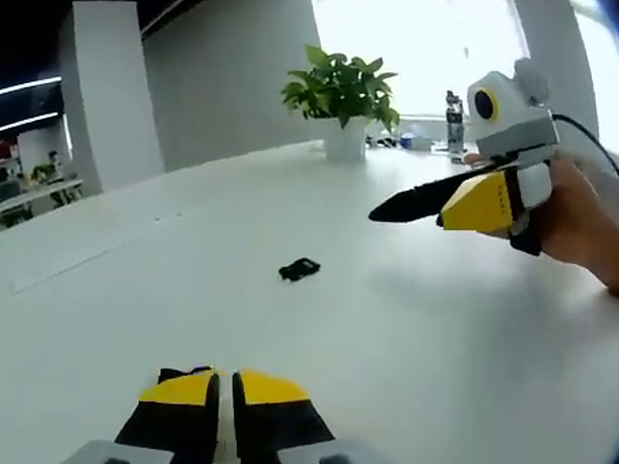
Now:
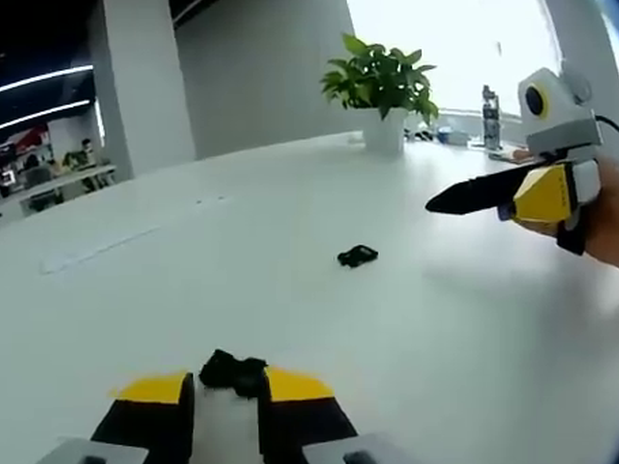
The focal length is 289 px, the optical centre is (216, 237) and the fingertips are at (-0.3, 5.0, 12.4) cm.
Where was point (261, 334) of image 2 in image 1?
[218, 342]
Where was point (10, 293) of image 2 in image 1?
out of view
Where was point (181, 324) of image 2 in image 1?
[138, 337]
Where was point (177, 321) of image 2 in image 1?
[135, 335]
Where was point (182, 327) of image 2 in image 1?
[140, 340]
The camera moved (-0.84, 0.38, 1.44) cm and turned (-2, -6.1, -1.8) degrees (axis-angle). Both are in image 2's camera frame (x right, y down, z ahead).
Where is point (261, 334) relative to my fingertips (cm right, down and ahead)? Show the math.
Match in image 1: (218, 342)
Lens distortion: too large to triangulate
Depth by eye ≈ 15.0 cm
Right of the camera ≈ 2.5 cm
Down from the camera ≈ 5.3 cm
From the fingertips = (right, down, depth) - fingertips = (2.5, 5.3, 15.0) - (-0.3, 5.0, 12.4) = (2.8, 0.3, 2.6) cm
Between the fingers? no
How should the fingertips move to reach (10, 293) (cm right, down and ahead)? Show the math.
Match in image 1: out of view, so can't triangulate
Depth by eye ≈ 24.6 cm
Right of the camera ≈ -22.0 cm
Down from the camera ≈ 5.9 cm
From the fingertips = (right, down, depth) - fingertips = (-22.0, 5.9, 24.6) - (-0.3, 5.0, 12.4) = (-21.7, 0.9, 12.2) cm
Between the fingers? no
